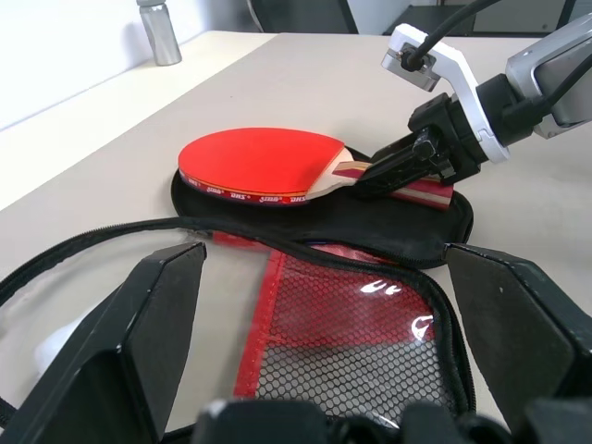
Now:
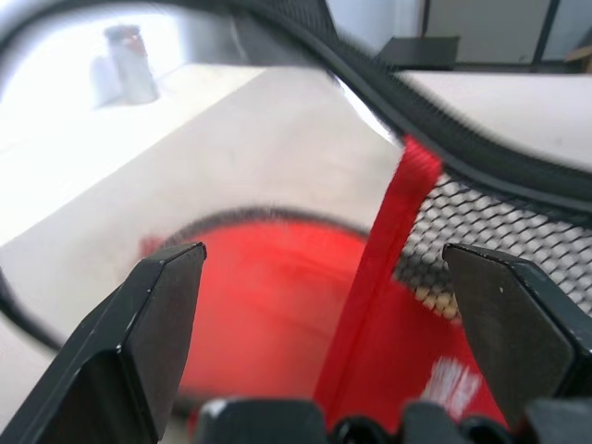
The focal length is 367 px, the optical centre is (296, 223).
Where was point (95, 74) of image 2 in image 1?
[128, 39]
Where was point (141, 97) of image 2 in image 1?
[167, 59]
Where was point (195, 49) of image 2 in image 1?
[214, 17]
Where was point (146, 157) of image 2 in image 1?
[172, 107]
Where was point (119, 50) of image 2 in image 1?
[148, 17]
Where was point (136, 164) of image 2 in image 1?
[164, 112]
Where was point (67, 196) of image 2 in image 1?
[111, 135]
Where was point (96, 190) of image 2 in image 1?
[134, 130]
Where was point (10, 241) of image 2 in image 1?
[73, 164]
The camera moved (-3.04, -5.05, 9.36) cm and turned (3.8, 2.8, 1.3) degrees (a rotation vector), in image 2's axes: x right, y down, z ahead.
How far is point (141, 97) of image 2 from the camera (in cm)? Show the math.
Match in image 1: (167, 59)
Lens distortion: small
With the camera's turn undone = (167, 59) rotated by (-3.8, -2.8, -1.3) degrees = (147, 88)
Parallax in y = 88 − 97 = -9 px, too small to triangulate
Estimated depth ≈ 56.8 cm
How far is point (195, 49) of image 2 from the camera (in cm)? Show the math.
Match in image 1: (214, 17)
Lens distortion: small
With the camera's turn undone = (214, 17) rotated by (-3.8, -2.8, -1.3) degrees = (194, 48)
Parallax in x = 194 − 195 = -1 px, too small to triangulate
Estimated depth ≈ 74.2 cm
